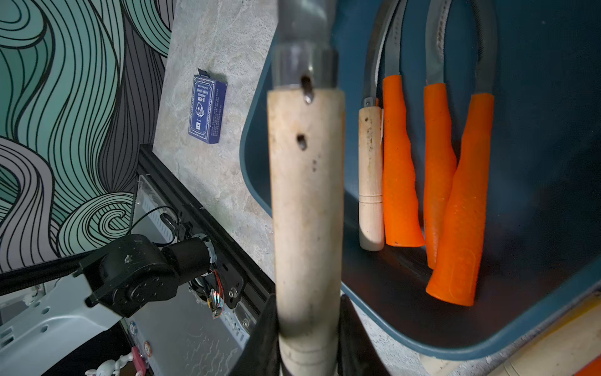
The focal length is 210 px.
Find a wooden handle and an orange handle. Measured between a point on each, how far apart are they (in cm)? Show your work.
Wooden handle: at (370, 114), depth: about 19.7 cm
Orange handle: at (401, 205), depth: about 18.5 cm
Gap in the image plane: about 8.2 cm
Depth gap = 19.7 - 18.5 = 1.2 cm
Total distance = sqrt(gap in the image plane^2 + depth gap^2) = sqrt(8.2^2 + 1.2^2) = 8.3 cm
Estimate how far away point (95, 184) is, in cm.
46.6
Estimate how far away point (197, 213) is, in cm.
39.1
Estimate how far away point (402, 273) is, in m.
0.195
